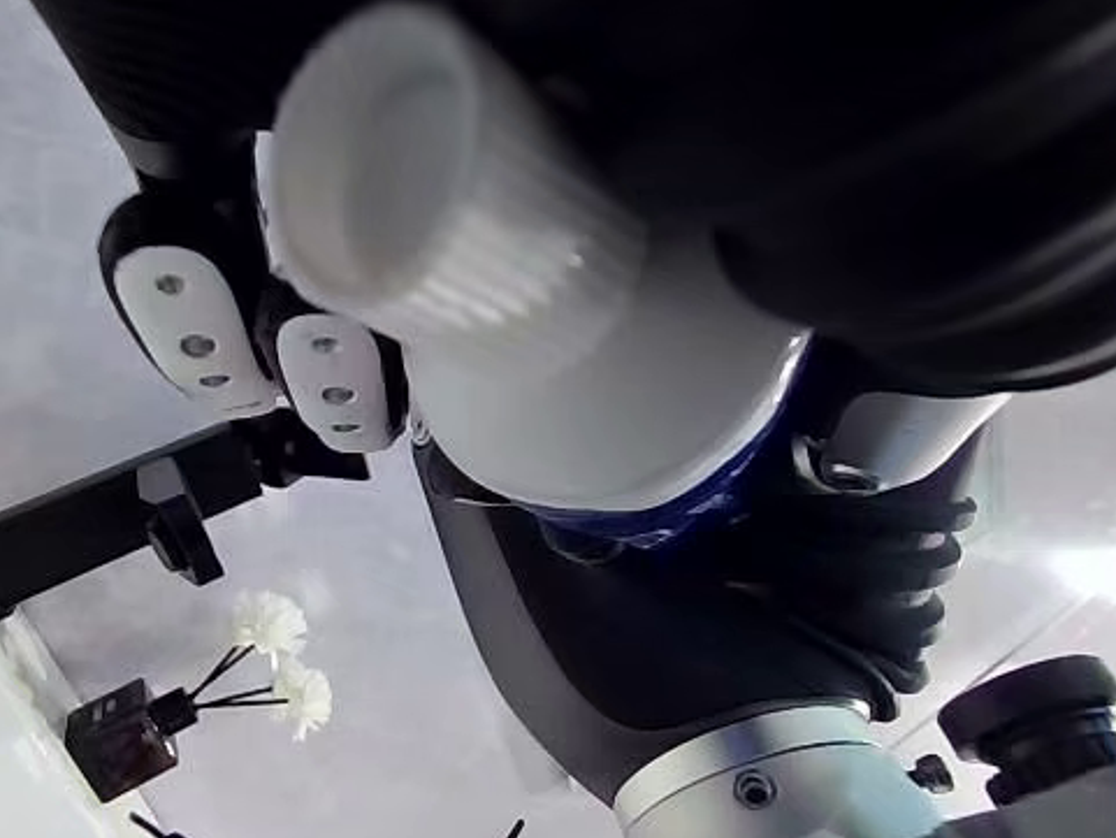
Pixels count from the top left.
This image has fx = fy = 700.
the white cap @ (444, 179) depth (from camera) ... 6 centimeters
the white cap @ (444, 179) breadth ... 4 centimeters
